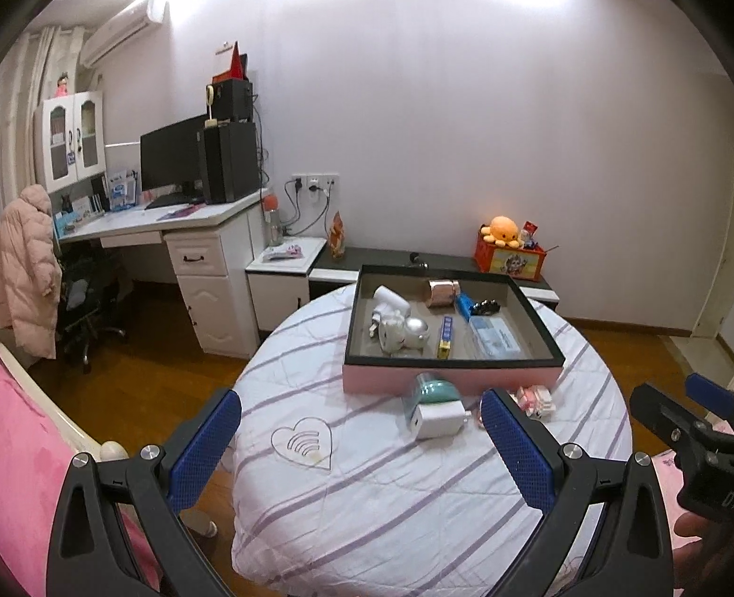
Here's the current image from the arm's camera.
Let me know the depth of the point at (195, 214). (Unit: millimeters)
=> approx. 998mm
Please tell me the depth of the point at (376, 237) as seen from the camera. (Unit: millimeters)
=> approx. 1497mm
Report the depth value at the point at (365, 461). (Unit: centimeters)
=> approx. 25.4cm
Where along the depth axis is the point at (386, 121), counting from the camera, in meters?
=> approx. 1.193m
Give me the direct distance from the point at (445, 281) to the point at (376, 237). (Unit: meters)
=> approx. 1.064m
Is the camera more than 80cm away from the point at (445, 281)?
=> no
